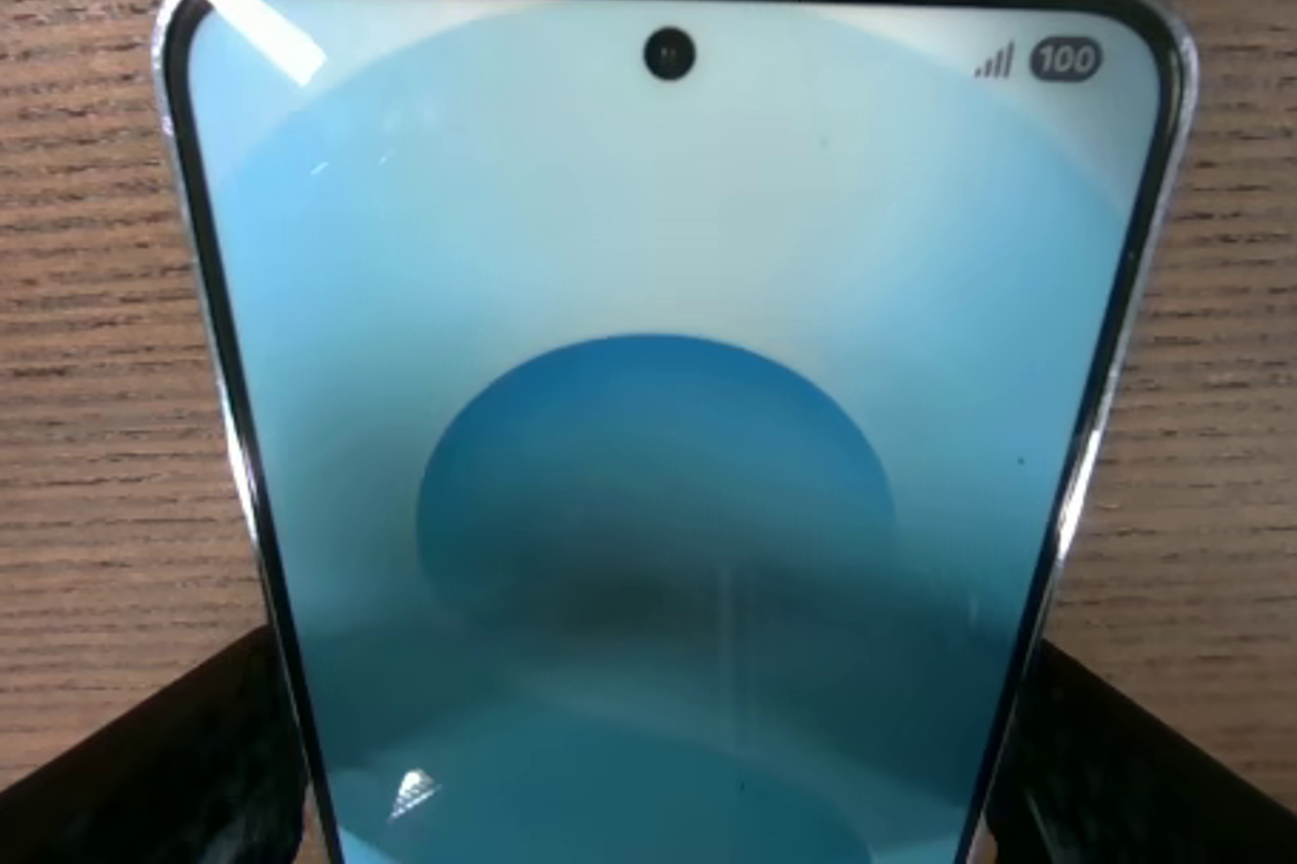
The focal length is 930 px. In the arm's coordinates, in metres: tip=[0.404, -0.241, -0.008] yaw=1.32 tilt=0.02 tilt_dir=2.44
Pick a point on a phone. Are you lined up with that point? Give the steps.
Phone: at (674, 235)
Going straight down, the gripper lands at: (645, 680)
Error right in the picture ≈ 0.002 m
Error up in the picture ≈ 0.050 m
Picture right, in the arm's axes = (cos(yaw), sin(yaw)) = (cos(1.32), sin(1.32)) = (0.248, 0.969)
Picture up, in the arm's axes = (-sin(yaw), cos(yaw)) = (-0.969, 0.248)
Move = error right × picture right + error up × picture up = 0.002 × (0.248, 0.969) + 0.050 × (-0.969, 0.248) = (-0.048, 0.014) m
Target = tip + move = (0.404, -0.241) + (-0.048, 0.014) = (0.356, -0.227) m
Distance to move = √((-0.048)² + 0.014²) = 0.050 m
Lined up (within 0.02 m)? 0.050 ≥ 0.02, so no
